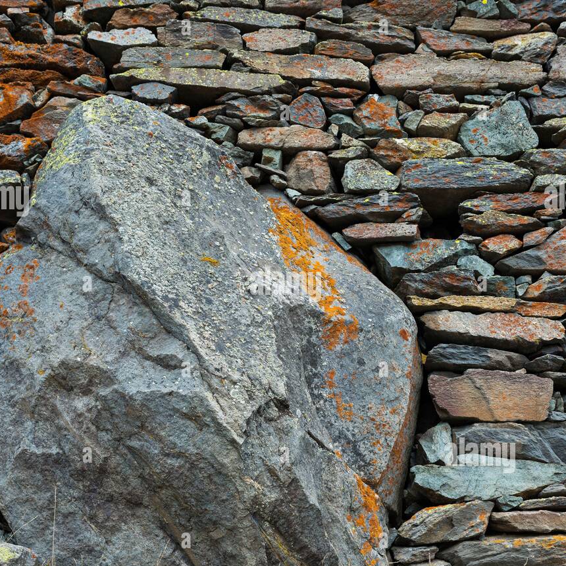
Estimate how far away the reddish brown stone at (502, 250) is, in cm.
562.1
